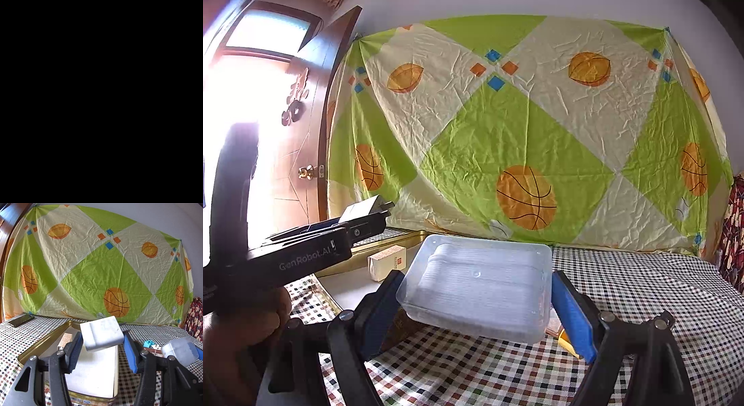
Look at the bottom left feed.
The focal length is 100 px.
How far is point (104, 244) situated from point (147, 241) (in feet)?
0.98

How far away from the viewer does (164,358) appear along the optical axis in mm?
63

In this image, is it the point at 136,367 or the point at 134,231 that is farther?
the point at 134,231

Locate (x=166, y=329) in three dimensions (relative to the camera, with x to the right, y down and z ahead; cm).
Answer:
(45.0, 16.5, 53.4)

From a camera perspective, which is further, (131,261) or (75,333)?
(131,261)

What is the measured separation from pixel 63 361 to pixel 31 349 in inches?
6.60

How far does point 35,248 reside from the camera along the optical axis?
38.6 cm

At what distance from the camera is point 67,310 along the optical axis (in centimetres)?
50.0

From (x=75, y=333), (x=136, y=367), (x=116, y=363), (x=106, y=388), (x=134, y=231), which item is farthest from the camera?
(x=134, y=231)

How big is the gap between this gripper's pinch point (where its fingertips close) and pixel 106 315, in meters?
0.39

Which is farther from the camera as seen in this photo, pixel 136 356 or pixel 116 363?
pixel 116 363

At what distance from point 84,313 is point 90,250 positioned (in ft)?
1.13

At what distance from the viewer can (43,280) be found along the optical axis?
434 millimetres

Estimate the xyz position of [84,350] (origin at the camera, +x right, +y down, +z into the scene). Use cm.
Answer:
(-5.3, 13.9, 26.3)

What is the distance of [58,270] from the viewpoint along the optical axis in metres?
0.44

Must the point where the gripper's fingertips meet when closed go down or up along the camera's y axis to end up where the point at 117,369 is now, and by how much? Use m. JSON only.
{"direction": "down", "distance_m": 0.078}

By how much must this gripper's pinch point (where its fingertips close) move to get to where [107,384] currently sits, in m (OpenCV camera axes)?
(0.012, 0.123, 0.017)

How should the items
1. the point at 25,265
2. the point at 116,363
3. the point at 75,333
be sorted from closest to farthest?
the point at 116,363 → the point at 75,333 → the point at 25,265

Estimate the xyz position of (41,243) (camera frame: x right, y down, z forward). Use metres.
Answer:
(-0.345, -0.357, 0.384)

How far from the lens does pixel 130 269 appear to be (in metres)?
0.49

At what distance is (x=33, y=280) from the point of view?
16.46 inches

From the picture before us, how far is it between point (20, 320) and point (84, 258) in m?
0.45

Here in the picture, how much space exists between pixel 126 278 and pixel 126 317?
22.0cm

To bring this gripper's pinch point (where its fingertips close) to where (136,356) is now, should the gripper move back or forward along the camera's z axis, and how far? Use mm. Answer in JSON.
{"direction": "back", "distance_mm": 60}

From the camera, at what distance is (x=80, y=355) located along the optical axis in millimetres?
234

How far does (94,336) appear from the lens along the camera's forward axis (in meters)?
0.10

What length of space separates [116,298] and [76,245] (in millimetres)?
362
